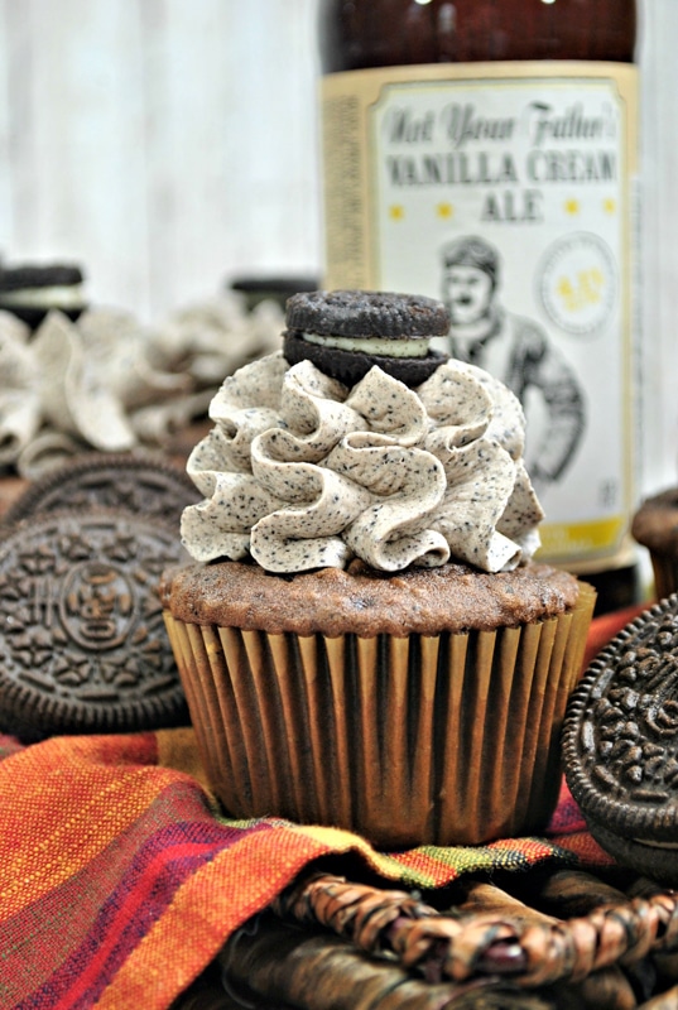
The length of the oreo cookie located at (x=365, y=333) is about 2.6cm.
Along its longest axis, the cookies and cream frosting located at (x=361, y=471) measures 5.6cm.
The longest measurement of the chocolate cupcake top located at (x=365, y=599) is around 6.7cm.
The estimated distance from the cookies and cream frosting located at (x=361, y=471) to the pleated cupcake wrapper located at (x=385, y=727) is 4.3cm.
